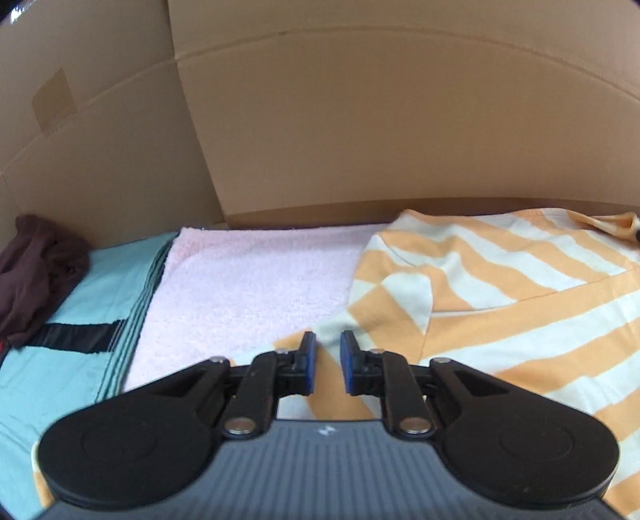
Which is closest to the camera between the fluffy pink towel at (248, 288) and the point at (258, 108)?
the point at (258, 108)

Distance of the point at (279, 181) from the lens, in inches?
8.6 inches from the camera.

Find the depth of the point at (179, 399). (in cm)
Approximately 6.3 centimetres.

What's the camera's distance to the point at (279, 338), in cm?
17.1 centimetres.

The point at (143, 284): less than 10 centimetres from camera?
No.

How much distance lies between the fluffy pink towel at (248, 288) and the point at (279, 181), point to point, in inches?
That's roughly 3.3 inches.

